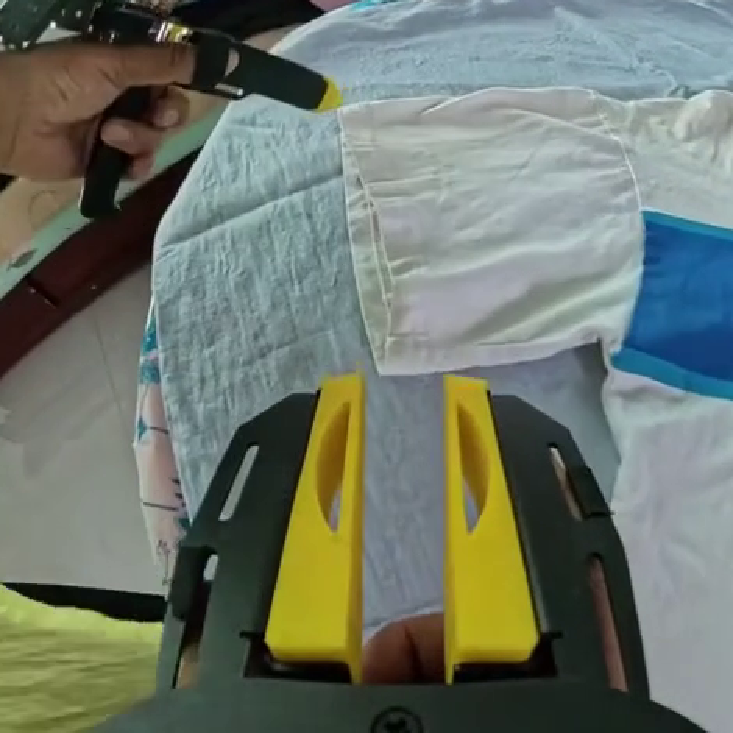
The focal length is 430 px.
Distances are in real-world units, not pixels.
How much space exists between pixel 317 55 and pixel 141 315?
1144mm

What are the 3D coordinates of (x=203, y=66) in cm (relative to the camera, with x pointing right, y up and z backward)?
(-8.3, 14.9, -18.3)

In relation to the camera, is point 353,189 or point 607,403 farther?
point 353,189

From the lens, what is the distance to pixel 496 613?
0.194 ft

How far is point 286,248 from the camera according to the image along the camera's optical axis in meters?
0.268

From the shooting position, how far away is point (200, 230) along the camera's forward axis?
288 mm

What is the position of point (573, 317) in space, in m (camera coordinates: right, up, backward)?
(0.104, 0.026, -0.206)

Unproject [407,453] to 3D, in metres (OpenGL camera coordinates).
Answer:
(0.018, -0.039, -0.194)

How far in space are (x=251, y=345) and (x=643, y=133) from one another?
0.327 metres

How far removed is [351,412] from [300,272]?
0.172 m

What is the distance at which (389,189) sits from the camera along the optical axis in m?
0.276

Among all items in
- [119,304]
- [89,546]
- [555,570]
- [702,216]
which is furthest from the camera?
[119,304]

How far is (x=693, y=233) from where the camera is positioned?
0.225 metres

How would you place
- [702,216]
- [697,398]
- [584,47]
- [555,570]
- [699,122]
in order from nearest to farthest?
1. [555,570]
2. [697,398]
3. [702,216]
4. [699,122]
5. [584,47]

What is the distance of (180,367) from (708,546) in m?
0.289

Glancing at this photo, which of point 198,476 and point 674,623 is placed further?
point 198,476

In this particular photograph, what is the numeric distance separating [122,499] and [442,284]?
3.940 ft

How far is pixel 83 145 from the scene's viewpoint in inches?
7.66

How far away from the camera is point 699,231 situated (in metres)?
0.225

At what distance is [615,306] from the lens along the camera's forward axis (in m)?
0.206

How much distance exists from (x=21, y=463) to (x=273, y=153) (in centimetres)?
149.6

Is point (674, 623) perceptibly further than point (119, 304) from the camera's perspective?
No

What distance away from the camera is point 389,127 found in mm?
307
